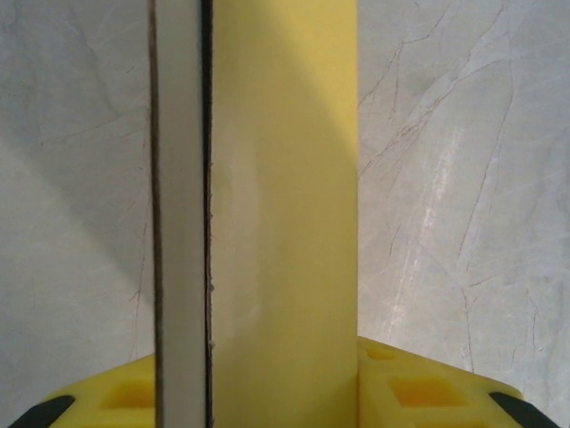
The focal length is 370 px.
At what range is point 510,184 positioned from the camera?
0.21m

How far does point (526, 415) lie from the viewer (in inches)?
2.16

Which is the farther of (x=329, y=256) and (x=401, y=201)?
(x=401, y=201)

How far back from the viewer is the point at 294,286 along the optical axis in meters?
0.06

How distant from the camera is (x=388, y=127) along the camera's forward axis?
0.677 ft

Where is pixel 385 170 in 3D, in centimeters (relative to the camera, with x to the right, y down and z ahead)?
(5.5, -2.4, 20.6)

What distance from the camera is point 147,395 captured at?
6.6 cm

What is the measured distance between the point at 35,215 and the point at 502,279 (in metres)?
0.26

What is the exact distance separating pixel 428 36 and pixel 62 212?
0.725ft

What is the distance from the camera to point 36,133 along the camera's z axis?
0.626 feet

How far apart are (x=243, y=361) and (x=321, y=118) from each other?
40 millimetres

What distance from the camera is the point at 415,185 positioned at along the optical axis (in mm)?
208

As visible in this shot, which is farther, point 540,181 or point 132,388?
point 540,181

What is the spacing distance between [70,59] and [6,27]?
0.04 m

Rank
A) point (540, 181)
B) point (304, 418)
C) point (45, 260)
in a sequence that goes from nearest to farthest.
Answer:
point (304, 418) < point (45, 260) < point (540, 181)

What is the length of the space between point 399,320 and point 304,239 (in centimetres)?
16.8

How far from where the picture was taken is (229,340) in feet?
0.18

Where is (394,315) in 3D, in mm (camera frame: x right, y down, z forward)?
(60, 56, 206)

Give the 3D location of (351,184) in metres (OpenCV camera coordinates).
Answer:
(0.011, -0.005, 0.061)

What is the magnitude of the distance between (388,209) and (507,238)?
0.07 m

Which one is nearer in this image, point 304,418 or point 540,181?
point 304,418

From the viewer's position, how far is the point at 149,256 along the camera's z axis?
0.641ft

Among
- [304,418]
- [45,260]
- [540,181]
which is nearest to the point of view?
[304,418]
